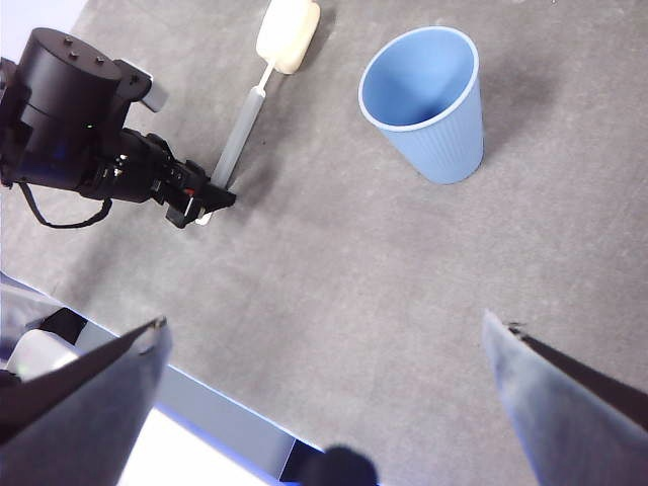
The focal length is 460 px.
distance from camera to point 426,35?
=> Estimated at 32.4cm.
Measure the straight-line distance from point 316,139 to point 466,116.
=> Roughly 20.0cm.
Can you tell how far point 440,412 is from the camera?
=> Point 440,412 sits about 33.5cm away.
